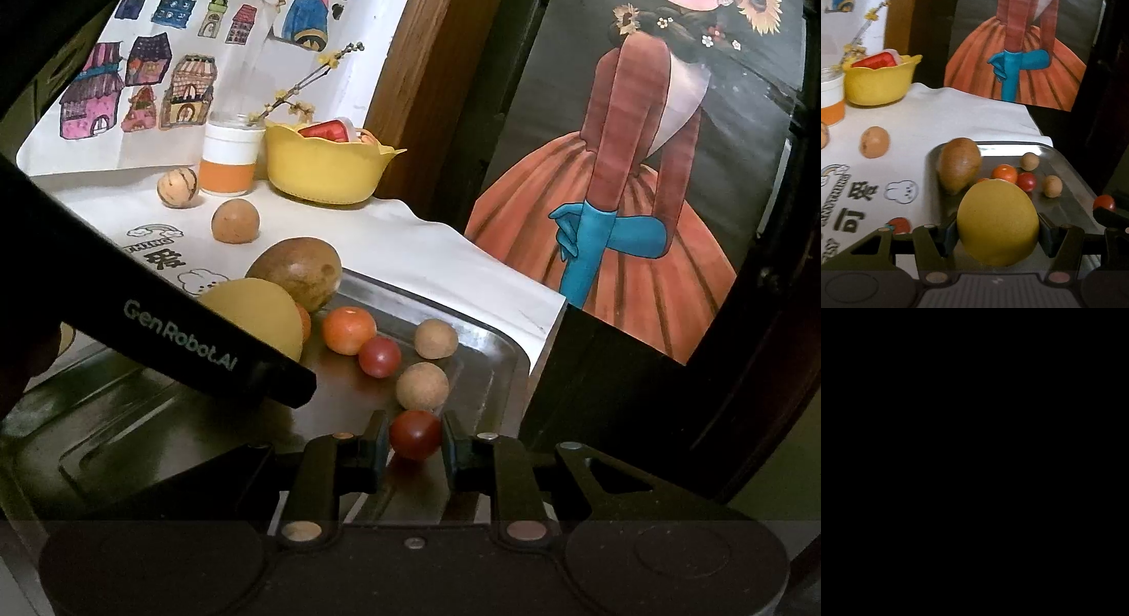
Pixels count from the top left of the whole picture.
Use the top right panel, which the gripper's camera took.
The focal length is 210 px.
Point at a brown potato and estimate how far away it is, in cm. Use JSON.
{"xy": [959, 163], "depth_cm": 22.4}
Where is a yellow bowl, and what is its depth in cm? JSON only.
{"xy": [879, 82], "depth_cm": 34.5}
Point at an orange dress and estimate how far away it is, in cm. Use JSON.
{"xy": [1035, 85], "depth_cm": 83.6}
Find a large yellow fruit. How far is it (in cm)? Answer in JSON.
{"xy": [998, 222], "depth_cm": 11.5}
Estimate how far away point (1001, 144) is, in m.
0.323
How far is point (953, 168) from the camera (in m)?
0.222
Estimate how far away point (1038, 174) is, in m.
0.297
